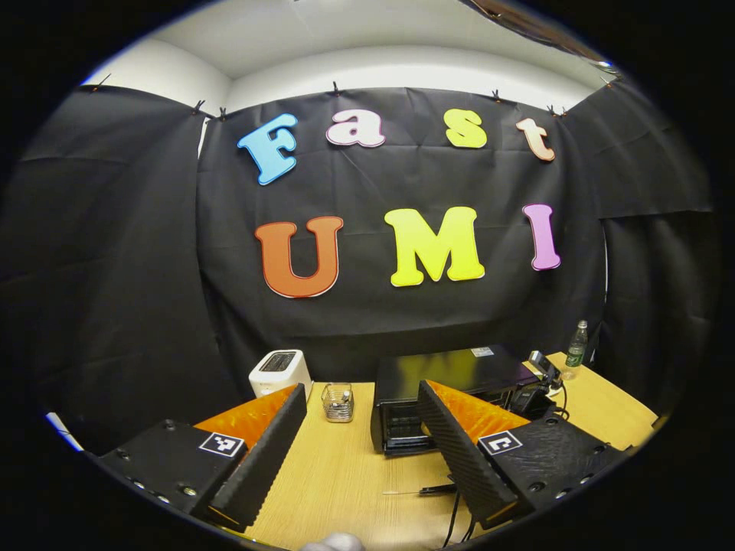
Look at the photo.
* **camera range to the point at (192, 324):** 0.67 m.
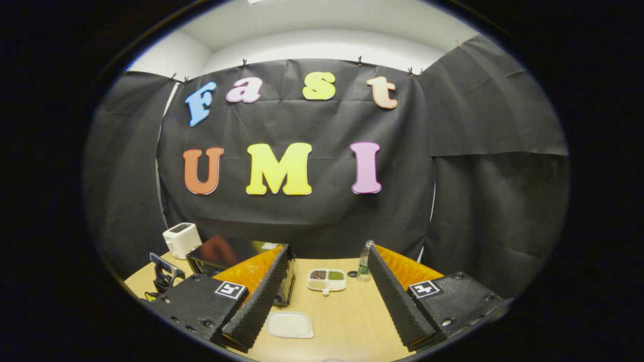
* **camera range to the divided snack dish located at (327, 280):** 0.58 m.
